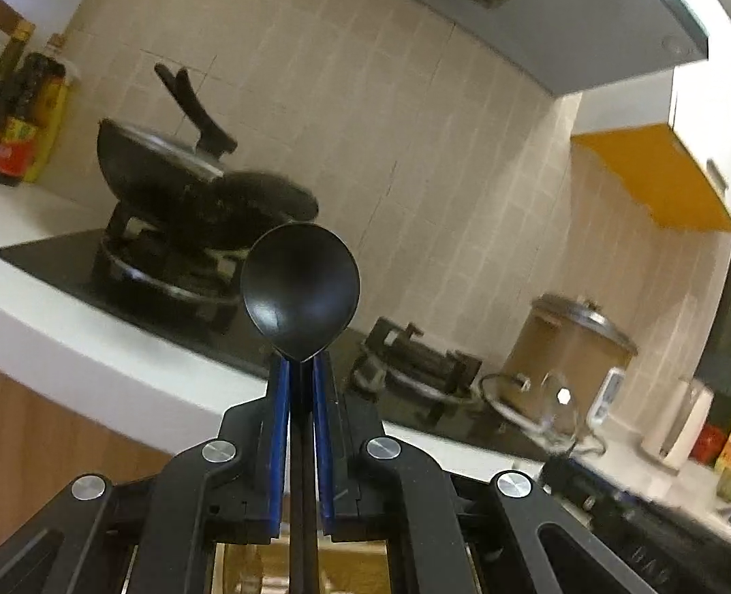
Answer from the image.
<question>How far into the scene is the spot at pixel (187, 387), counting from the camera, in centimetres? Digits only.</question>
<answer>28.5</answer>
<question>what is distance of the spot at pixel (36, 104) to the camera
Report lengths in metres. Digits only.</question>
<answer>0.517</answer>
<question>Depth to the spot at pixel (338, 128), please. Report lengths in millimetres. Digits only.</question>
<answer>831</answer>
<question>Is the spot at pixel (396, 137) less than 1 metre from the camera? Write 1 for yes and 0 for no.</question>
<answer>1</answer>
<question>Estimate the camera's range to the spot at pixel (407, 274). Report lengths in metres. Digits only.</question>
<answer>0.942</answer>
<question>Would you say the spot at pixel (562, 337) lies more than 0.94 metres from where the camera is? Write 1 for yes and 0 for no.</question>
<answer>0</answer>
